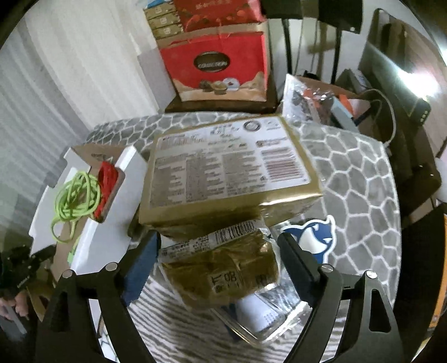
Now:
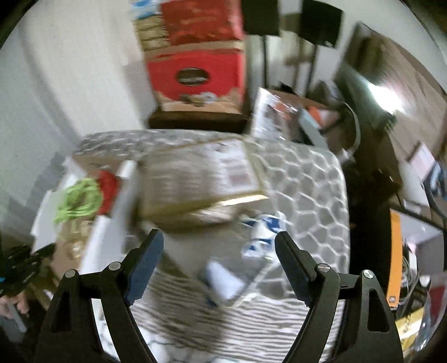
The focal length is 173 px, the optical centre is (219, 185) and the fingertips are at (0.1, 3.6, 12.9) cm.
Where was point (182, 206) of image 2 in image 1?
[198, 206]
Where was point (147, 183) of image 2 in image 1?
[152, 175]
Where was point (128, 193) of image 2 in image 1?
[129, 188]
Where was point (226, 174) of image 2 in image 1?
[261, 162]
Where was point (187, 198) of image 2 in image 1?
[203, 194]
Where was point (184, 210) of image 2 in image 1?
[202, 211]
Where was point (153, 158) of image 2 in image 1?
[160, 141]
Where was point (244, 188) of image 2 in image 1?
[289, 181]
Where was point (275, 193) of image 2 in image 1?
[324, 190]
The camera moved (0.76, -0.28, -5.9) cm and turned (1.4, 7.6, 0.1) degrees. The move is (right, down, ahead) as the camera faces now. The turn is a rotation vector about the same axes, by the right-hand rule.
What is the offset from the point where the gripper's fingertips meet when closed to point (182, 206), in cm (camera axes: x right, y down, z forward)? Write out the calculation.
Same point in image 1: (198, 206)
Lens distortion: small
Without the rotation = (198, 206) rotated by (-1.4, -7.6, -0.1) degrees = (174, 211)
Parallax in x = 174 - 182 = -8 px, too small to triangulate
Estimated depth ~ 16.5 cm
Right of the camera = (x - centre x) * depth / focal length = (182 - 219) * 16.5 / 173 = -3.5 cm
Down from the camera = (y - centre y) * depth / focal length = (206 - 185) * 16.5 / 173 = 2.0 cm
From the fingertips = (right, down, depth) - fingertips = (-3.5, 2.0, 16.5) - (0.1, 3.6, 12.9) = (-3.6, -1.6, 3.6) cm
Is that point where the fingertips would close? no
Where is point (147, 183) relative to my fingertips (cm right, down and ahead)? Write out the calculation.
Same point in image 1: (152, 175)
Lens distortion: small
Without the rotation = (152, 175) rotated by (-1.4, -7.6, -0.1) degrees = (124, 179)
Parallax in x = 124 - 147 = -23 px
Pixels from centre = 124 - 219 = -95 px
Depth = (focal length * move right - pixels from centre * move ahead) / parallax = (173 * 0.76 - (-95) * (-5.9)) / (-23) = (131.48 - 560.5) / (-23) = -429.02 / (-23) = 18.7 cm
Right of the camera ~ -8.3 cm
Down from the camera ~ -0.2 cm
From the fingertips = (right, down, depth) - fingertips = (-8.3, -0.2, 18.7) - (0.1, 3.6, 12.9) = (-8.4, -3.8, 5.8) cm
Is that point where the fingertips would close? no
